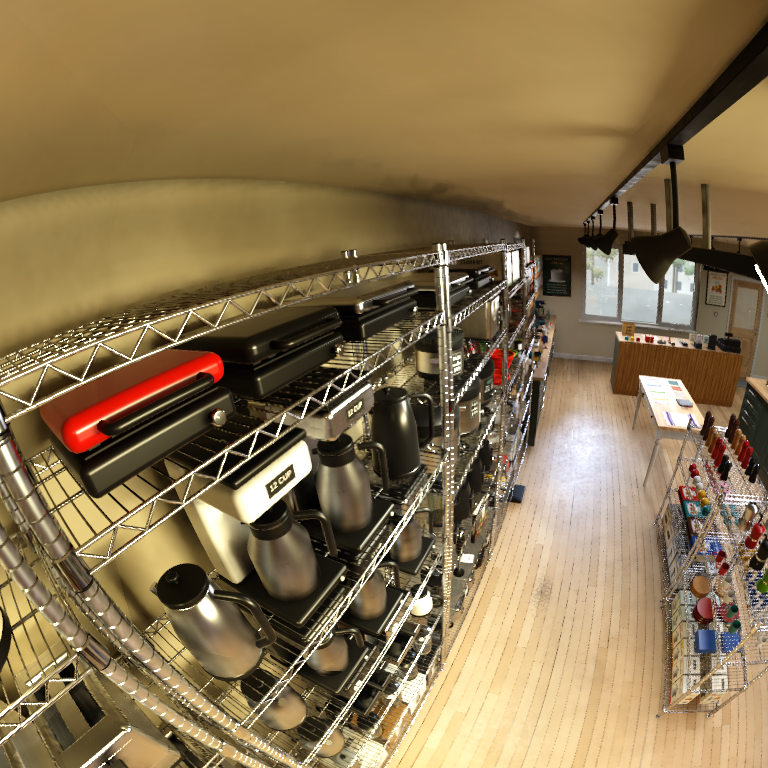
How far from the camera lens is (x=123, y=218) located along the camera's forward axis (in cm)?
55.2

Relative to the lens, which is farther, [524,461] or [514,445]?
[524,461]

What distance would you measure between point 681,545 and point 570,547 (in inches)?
39.00

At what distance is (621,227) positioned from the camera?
4.60 m

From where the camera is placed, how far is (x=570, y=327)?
6.72 m

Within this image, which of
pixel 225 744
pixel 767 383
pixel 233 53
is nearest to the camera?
pixel 233 53

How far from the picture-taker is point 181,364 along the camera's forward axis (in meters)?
0.41

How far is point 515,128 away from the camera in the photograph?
56.2 cm

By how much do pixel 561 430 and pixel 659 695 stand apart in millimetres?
3560

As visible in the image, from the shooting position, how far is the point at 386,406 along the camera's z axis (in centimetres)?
101.3

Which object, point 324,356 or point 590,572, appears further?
point 590,572

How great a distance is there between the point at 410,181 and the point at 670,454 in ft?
14.69

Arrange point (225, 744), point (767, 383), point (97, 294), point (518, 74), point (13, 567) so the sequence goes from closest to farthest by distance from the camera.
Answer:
point (13, 567), point (518, 74), point (225, 744), point (97, 294), point (767, 383)

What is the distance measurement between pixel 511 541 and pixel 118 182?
11.127ft

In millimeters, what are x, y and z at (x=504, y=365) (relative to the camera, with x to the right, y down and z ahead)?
(711, -109, 2089)

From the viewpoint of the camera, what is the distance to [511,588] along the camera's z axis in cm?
242.3

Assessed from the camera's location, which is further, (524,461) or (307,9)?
(524,461)

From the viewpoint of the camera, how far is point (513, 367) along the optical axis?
2.93 m

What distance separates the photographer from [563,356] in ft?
22.95

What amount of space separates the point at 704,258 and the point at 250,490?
3.412 ft

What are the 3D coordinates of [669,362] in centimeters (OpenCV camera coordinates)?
(450.7, -33.9, 457.7)

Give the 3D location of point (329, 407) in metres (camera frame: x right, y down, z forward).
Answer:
(-0.102, 0.044, 0.682)

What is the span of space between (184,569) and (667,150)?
1149 mm
